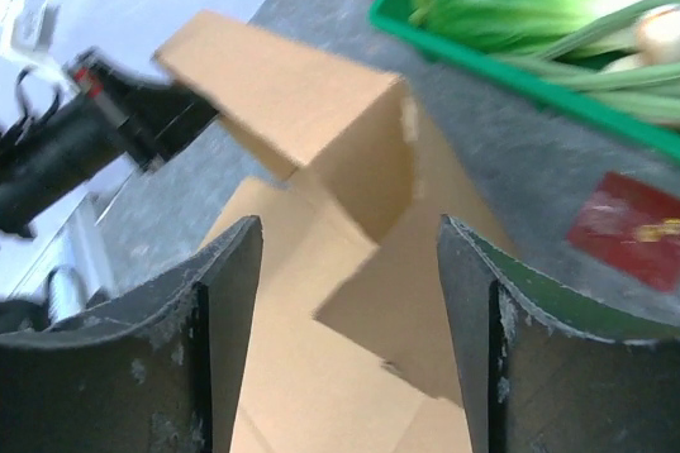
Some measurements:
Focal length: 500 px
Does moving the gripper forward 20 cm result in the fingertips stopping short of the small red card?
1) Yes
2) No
2
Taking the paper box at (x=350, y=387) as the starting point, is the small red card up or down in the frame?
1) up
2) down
1
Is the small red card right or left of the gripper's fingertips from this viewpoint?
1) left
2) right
2
